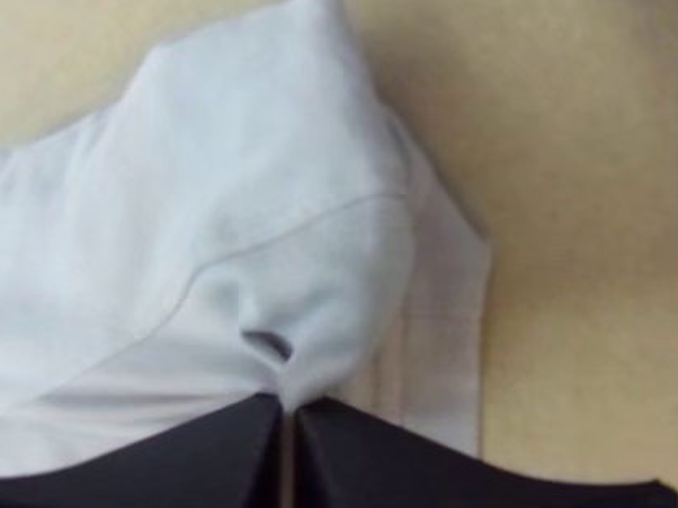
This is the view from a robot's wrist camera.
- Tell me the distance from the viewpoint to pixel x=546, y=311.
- 135 mm
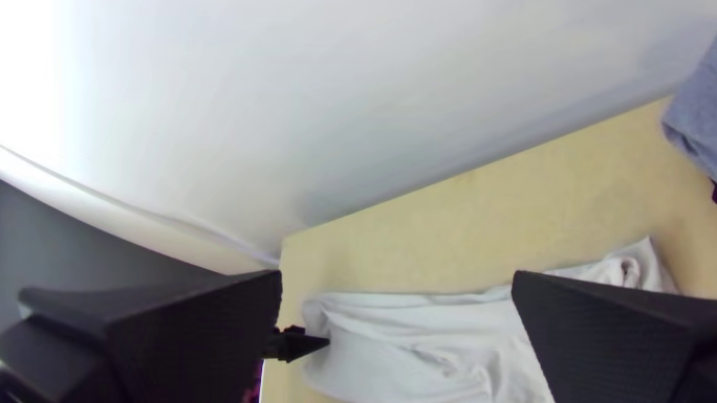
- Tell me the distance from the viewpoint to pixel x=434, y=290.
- 497 mm
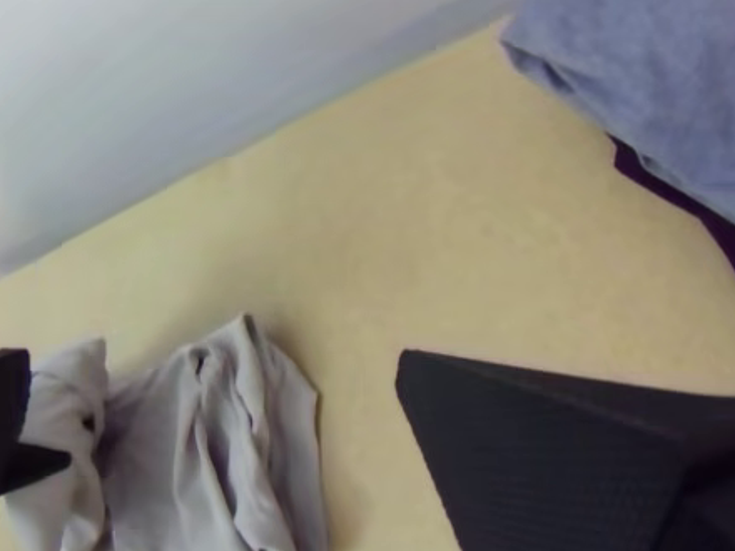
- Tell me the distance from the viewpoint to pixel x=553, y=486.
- 68 mm
